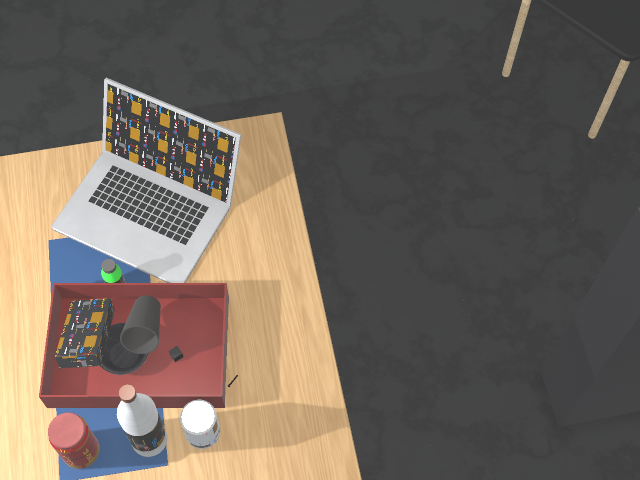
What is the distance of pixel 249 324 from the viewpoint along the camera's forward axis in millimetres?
2268

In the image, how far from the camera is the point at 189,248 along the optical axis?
7.678 ft

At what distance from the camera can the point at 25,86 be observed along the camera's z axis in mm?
3584

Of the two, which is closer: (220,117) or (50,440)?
(50,440)

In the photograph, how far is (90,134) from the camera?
137.57 inches

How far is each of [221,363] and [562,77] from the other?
1970mm

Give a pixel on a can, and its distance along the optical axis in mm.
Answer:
(200, 424), 2047 mm

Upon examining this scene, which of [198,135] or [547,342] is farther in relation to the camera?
[547,342]

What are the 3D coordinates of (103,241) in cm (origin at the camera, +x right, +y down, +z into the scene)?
(-50.1, 0.3, 234.6)

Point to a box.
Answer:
(85, 333)

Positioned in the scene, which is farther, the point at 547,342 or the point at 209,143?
the point at 547,342

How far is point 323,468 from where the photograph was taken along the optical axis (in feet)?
6.954

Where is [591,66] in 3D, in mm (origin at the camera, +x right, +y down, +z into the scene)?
(977, -625, 3653)

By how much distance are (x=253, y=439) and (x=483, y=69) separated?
1958 mm

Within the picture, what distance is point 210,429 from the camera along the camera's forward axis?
2047 mm

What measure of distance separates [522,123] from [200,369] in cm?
177.7

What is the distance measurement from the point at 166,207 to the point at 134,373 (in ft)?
1.350

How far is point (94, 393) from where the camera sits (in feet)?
7.168

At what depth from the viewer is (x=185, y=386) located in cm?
219.5
